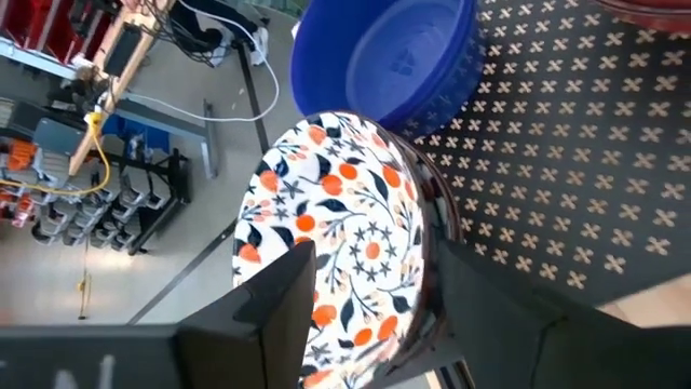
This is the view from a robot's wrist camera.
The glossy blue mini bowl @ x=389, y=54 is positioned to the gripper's right.
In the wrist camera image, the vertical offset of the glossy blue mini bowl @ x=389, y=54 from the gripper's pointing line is 6.6cm up.
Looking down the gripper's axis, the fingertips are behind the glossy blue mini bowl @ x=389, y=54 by 16.1cm.
